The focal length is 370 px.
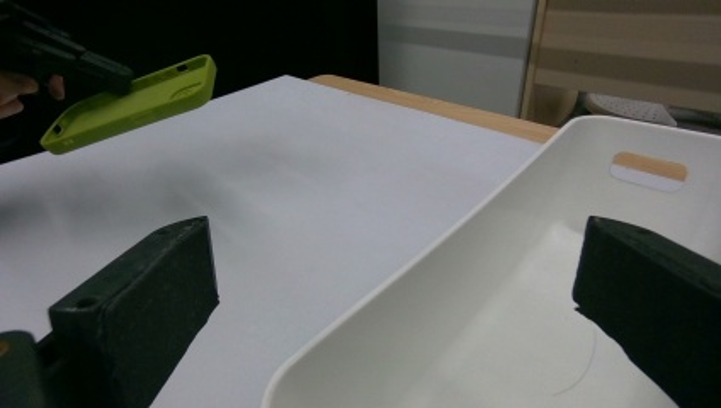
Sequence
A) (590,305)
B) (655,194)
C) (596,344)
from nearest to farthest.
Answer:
(590,305) → (596,344) → (655,194)

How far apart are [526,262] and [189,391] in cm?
23.6

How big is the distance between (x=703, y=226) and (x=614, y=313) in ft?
0.720

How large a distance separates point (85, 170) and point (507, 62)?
134.3 centimetres

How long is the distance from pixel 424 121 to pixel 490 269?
31.6 centimetres

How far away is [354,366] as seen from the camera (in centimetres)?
14.8

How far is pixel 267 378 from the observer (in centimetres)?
21.6

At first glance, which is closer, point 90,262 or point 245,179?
point 90,262

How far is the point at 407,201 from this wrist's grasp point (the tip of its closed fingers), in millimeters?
242

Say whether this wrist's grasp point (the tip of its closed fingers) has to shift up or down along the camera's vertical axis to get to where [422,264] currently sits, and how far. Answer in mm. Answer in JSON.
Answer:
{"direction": "down", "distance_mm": 20}

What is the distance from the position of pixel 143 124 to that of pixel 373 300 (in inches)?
10.31

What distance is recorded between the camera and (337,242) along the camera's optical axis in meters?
0.313

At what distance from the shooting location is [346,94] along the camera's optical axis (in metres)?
0.623

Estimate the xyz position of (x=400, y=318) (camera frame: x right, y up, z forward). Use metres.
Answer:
(0.018, -0.051, 0.162)

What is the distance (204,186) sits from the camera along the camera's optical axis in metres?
0.410

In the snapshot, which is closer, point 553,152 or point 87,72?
point 553,152

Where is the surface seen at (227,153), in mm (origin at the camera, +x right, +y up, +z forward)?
(-170, 64, 473)

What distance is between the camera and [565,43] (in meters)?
1.247

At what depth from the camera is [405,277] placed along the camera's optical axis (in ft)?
0.500

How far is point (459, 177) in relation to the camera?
37.7 cm

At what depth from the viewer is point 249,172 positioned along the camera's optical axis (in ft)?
1.396

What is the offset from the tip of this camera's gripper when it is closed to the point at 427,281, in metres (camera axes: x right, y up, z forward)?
(0.022, -0.029, 0.055)

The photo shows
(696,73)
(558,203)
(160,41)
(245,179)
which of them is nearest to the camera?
(558,203)

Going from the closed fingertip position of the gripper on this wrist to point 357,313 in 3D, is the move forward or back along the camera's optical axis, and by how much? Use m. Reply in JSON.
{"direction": "forward", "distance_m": 0.025}

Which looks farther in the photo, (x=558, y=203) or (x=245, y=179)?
(x=245, y=179)

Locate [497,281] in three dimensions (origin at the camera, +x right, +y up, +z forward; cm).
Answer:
(9.0, -5.1, 24.2)

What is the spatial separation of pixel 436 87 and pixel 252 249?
1.401 m
